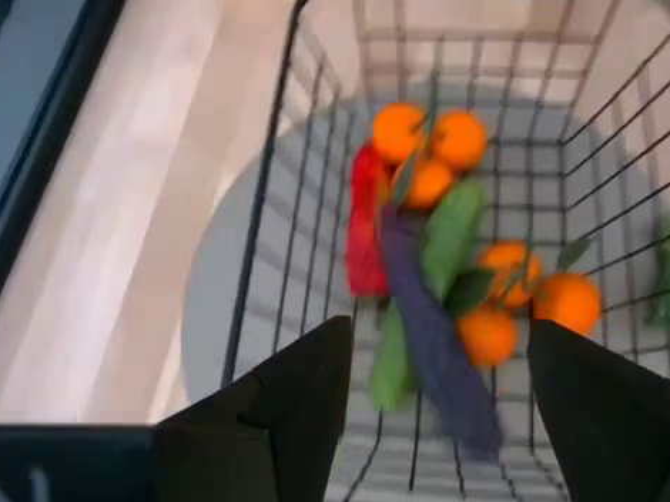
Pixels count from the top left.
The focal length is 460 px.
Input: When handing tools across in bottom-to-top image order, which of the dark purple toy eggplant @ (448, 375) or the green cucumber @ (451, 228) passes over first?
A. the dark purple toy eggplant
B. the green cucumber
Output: A.
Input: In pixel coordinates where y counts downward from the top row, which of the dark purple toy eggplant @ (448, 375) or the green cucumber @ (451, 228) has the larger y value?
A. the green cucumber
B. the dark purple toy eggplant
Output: B.
